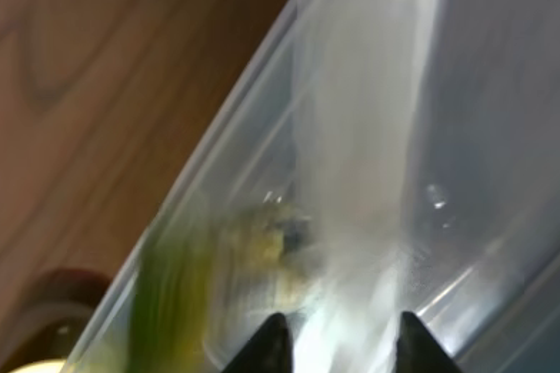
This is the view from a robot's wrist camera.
1. In the approach direction, what's the distance between the fingertips and the green-and-yellow printed wrapper located at (170, 307)? Answer in a sentence.
Measured along the approach axis, the fingertips are short of the green-and-yellow printed wrapper located at (170, 307) by 117 millimeters.
2. In 3D, how far are the fingertips from the crumpled white paper napkin located at (363, 99)? Answer in a sentence.
The distance from the fingertips to the crumpled white paper napkin located at (363, 99) is 128 millimeters.
3. Quick one: is the green-and-yellow printed wrapper located at (170, 307) leftward of the tool tip? (yes/no)
yes
